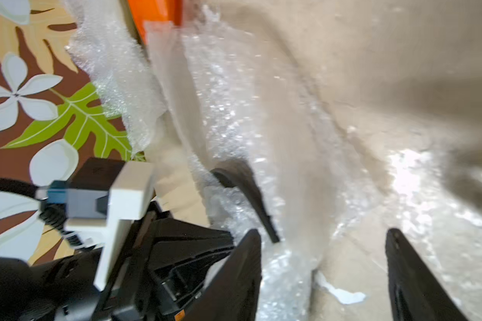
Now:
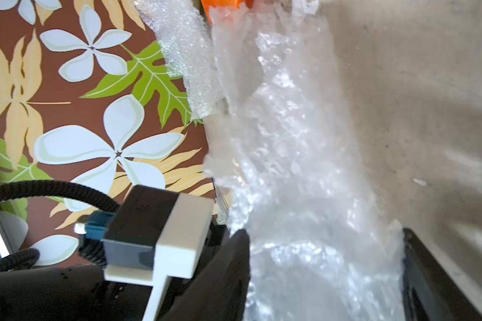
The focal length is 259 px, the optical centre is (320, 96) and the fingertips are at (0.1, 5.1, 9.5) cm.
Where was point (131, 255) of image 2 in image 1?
[89, 203]
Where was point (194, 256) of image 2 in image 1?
[142, 197]
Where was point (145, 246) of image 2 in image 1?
[101, 191]
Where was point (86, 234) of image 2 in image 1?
[48, 198]
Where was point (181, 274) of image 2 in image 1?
[131, 216]
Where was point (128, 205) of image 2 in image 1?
[88, 171]
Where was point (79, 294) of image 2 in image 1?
[28, 281]
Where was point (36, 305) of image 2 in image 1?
out of view
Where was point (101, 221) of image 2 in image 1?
[60, 186]
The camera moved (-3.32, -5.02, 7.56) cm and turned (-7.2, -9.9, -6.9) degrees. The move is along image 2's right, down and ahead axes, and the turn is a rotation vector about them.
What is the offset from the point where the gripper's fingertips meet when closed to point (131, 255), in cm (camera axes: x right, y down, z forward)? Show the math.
Match in image 1: (89, 203)
Lens distortion: small
With the camera's turn undone = (89, 203) rotated by (7.2, 9.9, 6.9) degrees = (158, 135)
Shift in y = 135 - 255 = -120 px
Pixels from centre = 135 - 96 = 39 px
Depth = (focal length * move down - pixels from centre * move ahead) / shift = (259 * (-5.02) - 39 * 7.56) / (-120) = (-1300.18 - 294.84) / (-120) = -1595.02 / (-120) = 13.3 cm
Right of the camera: about -9.7 cm
Down from the camera: about 7.6 cm
Offset = (right, down, depth) - fingertips = (-9.7, 7.6, 13.3) - (0.1, 5.1, 9.5) = (-9.8, 2.5, 3.8) cm
Would the fingertips close on that exact spot? no
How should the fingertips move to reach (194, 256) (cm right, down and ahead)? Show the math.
Match in image 1: (142, 197)
Lens distortion: small
With the camera's turn undone = (142, 197) rotated by (7.2, 9.9, 6.9) degrees = (199, 137)
Shift in y = 137 - 256 = -119 px
Pixels from centre = 137 - 96 = 41 px
Depth = (focal length * move down - pixels from centre * move ahead) / shift = (259 * (-5.02) - 41 * 7.56) / (-119) = (-1300.18 - 309.96) / (-119) = -1610.14 / (-119) = 13.5 cm
Right of the camera: about -6.5 cm
Down from the camera: about 7.8 cm
Offset = (right, down, depth) - fingertips = (-6.5, 7.8, 13.5) - (0.1, 5.1, 9.5) = (-6.6, 2.7, 4.0) cm
Would the fingertips close on that exact spot? no
